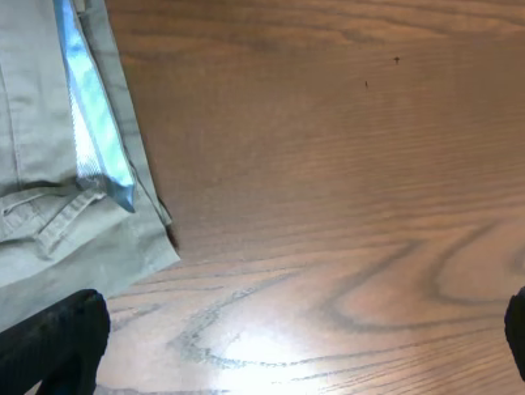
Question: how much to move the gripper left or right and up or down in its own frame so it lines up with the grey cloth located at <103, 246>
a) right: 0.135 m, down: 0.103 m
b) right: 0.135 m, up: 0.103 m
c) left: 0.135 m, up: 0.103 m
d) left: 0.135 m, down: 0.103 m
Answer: d

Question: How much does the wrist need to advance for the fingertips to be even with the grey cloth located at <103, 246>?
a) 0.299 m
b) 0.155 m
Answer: b

